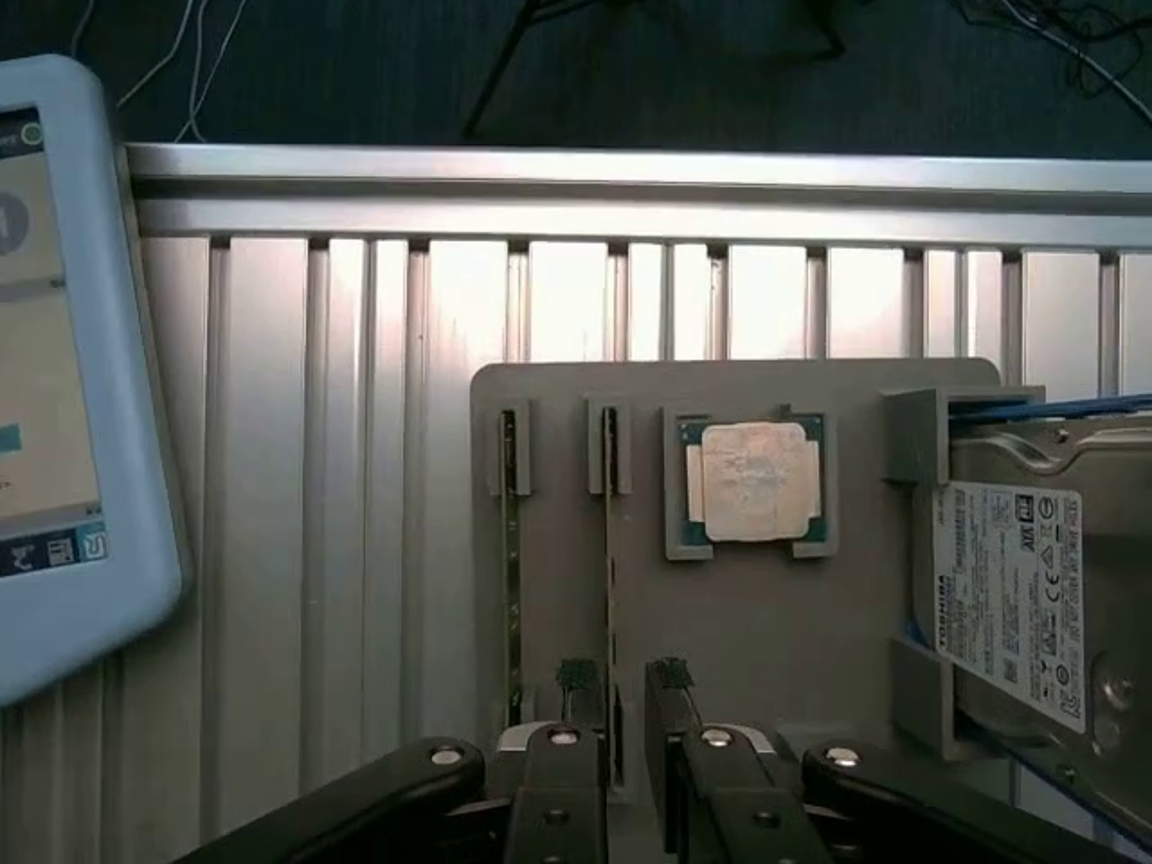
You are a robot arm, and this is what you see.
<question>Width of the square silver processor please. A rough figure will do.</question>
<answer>Around 0.04m</answer>
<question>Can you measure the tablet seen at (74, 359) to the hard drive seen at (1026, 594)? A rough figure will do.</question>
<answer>Around 0.32m</answer>
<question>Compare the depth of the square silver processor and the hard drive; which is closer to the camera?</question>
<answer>The hard drive</answer>
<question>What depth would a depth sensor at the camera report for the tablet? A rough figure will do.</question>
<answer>Around 0.25m</answer>
